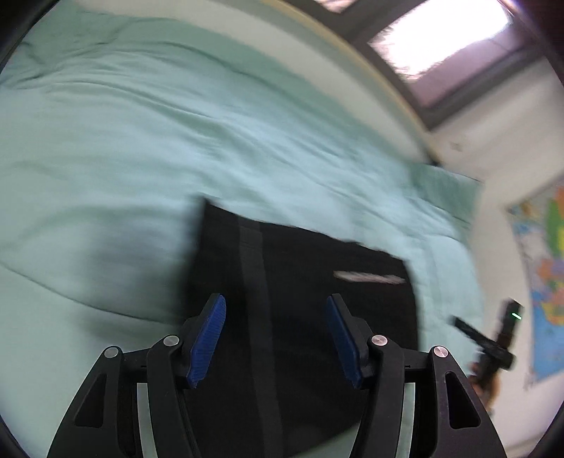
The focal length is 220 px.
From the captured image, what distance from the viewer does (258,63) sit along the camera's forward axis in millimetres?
417

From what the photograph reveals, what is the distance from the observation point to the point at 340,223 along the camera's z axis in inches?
17.85

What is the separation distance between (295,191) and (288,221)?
7.3cm

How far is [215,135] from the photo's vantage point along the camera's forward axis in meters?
0.326

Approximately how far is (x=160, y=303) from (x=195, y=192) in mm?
154

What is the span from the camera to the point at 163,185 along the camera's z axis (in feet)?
0.820

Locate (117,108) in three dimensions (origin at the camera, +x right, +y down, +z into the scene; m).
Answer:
(-0.254, -0.206, 0.224)

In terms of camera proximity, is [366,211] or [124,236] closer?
[124,236]

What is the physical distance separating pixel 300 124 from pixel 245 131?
0.178m

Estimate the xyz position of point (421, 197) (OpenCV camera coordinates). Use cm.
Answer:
(58.8, -17.3, 74.5)

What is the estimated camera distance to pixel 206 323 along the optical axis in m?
0.087

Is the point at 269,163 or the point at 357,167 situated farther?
the point at 357,167

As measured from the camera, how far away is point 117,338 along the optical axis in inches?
6.37

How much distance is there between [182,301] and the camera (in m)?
0.222

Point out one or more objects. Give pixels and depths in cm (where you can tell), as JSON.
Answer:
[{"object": "colourful map", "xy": [543, 282]}, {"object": "mint-green duvet", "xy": [141, 141], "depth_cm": 24.2}, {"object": "black garment", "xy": [310, 282]}]

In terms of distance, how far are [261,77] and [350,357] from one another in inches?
22.29

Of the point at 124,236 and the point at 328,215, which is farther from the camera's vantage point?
the point at 328,215

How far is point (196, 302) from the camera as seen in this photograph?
226 mm
